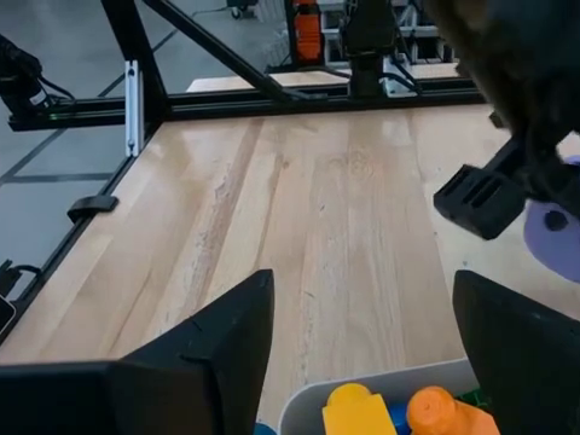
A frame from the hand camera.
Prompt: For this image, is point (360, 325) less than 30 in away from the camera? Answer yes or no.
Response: yes

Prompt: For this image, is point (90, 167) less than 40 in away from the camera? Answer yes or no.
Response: no

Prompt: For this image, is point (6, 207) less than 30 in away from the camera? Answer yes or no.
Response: no

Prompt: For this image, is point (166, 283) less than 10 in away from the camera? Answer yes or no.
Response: no

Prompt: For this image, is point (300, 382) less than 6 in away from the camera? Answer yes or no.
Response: no

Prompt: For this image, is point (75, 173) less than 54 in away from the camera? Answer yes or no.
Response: no

